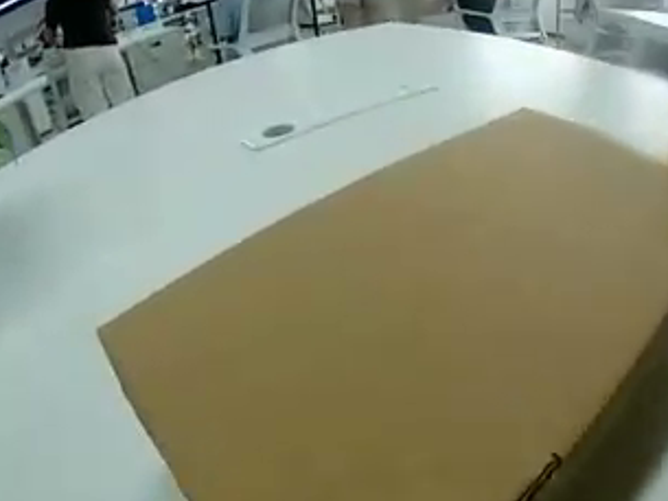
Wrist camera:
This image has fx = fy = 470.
Query: I want to know how far the spot at pixel (44,239) is from the camera. (in centimeters) No need to be exact. Answer in JSON.
Result: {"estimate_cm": 46}
Query: I want to know how far the spot at pixel (160,432) is from the camera. (in centimeters) No need to be exact. Answer in JSON.
Result: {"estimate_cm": 12}
Query: I want to know how far the spot at pixel (187,414) is from the camera. (in centimeters) No need to be exact. Answer in JSON.
Result: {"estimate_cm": 13}
Query: I want to know how far the spot at pixel (351,158) is from the camera. (in centimeters) No need to be exact. Answer in JSON.
Result: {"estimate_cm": 47}
Query: I want to know how far the spot at pixel (252,357) is from the camera. (in centimeters) No need to be exact. Answer in JSON.
Result: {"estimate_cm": 14}
Query: I want to know how far the spot at pixel (261,20) is from the camera. (in centimeters) No need to be exact. Answer in JSON.
Result: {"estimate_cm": 240}
Query: Looking at this photo, what's the depth of the spot at pixel (533,434), in centimeters? No need to be exact. Answer in JSON.
Result: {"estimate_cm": 11}
Query: Distance from the spot at pixel (187,414) to the spot at pixel (351,158), in centimeters? No need to be exact. Answer in JSON.
Result: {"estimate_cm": 38}
